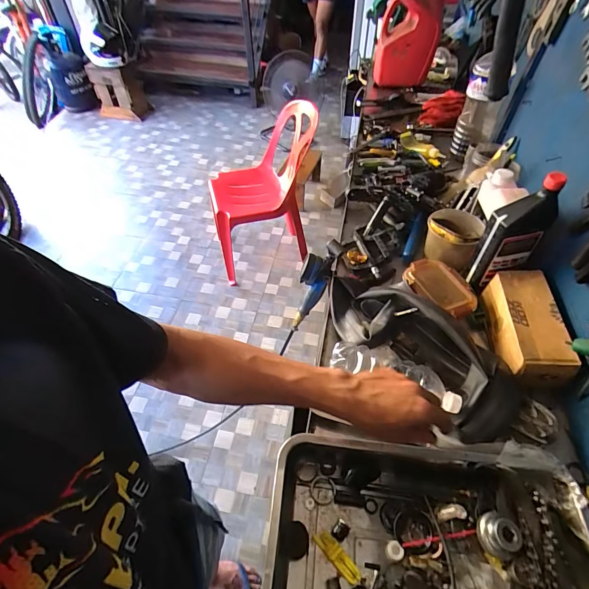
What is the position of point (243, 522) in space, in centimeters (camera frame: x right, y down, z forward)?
(-17.2, 76.8, 121.3)

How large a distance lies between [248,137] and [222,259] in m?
1.214

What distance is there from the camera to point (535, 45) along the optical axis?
85.0cm

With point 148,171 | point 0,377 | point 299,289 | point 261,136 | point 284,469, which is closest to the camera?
point 0,377

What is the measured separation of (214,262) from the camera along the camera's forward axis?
76.09 inches

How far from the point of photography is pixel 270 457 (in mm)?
1372

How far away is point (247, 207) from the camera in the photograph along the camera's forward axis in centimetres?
167.5

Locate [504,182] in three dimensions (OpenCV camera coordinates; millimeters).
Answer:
(441, -236, 758)

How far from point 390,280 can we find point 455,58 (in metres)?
1.127

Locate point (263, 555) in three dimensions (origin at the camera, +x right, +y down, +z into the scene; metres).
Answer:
(-0.097, 0.824, 1.135)

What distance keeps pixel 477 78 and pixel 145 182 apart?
2.024m

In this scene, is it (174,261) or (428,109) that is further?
(174,261)

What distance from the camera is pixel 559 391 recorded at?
0.595 m

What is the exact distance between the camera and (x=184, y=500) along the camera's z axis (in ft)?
1.589

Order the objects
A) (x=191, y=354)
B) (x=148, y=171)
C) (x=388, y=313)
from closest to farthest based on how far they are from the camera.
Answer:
(x=191, y=354)
(x=388, y=313)
(x=148, y=171)

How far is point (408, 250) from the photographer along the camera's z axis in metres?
0.842

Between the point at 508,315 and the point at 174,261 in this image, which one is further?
the point at 174,261

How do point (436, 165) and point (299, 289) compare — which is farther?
point (299, 289)

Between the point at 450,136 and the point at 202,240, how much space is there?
1.365 metres

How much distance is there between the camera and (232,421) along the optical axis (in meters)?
1.428

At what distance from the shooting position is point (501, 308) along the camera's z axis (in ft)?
2.198

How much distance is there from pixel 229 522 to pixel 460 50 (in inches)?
74.33

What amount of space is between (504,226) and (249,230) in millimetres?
1586
